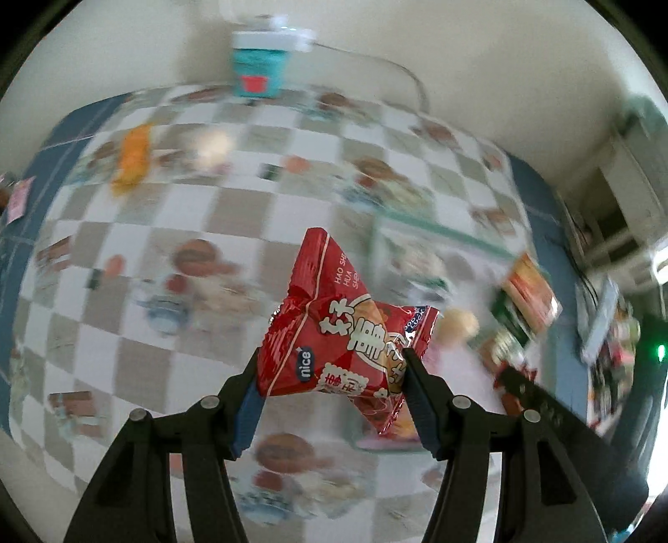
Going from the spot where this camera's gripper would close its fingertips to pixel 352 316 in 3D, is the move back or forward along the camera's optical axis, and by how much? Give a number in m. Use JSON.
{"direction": "back", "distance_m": 0.037}

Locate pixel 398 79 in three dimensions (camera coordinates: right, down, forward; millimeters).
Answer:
(120, -376, 341)

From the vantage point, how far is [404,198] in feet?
1.004

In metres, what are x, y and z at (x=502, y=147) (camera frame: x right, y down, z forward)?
(0.396, -0.326, 0.436)

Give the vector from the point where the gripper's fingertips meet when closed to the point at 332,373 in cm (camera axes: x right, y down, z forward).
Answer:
(0.0, -0.4, -4.2)

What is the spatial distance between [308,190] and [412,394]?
252mm

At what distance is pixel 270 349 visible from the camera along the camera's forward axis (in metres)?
0.089

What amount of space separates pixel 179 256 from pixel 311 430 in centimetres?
21.1

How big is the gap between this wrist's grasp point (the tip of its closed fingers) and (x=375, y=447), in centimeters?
12.1

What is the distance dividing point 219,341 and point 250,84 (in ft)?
1.254

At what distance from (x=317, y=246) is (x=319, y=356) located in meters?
0.042

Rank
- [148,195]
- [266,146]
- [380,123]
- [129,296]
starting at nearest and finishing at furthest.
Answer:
[129,296]
[148,195]
[266,146]
[380,123]

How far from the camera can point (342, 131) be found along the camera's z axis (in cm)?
32.8

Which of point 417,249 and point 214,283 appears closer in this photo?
point 214,283

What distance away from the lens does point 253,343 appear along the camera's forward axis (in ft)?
0.714

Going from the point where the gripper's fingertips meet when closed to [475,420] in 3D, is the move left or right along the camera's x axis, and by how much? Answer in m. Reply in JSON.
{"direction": "right", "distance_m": 0.044}

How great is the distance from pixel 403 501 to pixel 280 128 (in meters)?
0.480

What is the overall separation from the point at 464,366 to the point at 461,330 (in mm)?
57

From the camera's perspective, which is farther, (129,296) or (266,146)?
(266,146)

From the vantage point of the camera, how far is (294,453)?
7.56 inches

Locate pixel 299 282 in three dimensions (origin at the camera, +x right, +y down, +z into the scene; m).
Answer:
(-0.012, -0.001, 0.096)

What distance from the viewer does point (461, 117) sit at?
0.394 m

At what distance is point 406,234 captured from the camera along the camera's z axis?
28.1 cm

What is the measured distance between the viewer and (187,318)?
0.211 meters

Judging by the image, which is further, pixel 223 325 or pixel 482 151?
pixel 482 151

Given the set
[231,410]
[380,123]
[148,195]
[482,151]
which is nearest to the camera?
[231,410]

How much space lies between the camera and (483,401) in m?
0.238
